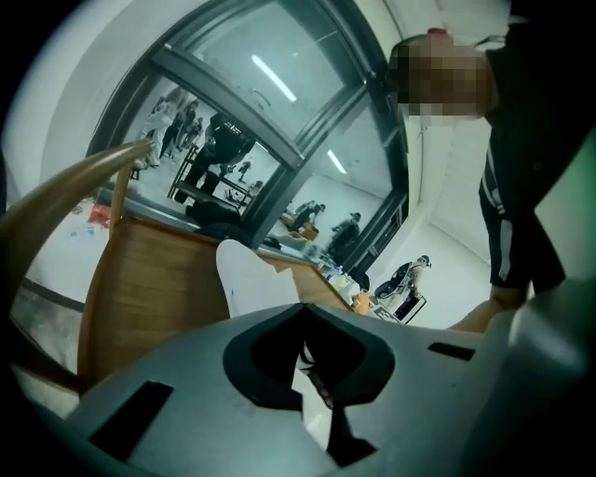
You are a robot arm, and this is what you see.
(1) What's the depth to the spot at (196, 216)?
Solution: 73.4cm
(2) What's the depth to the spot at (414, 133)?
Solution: 106.8cm
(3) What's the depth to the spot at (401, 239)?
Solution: 246.8cm
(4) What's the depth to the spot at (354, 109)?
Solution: 64.7cm
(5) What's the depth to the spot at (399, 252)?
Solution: 257.8cm
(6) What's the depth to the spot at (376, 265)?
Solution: 260.6cm
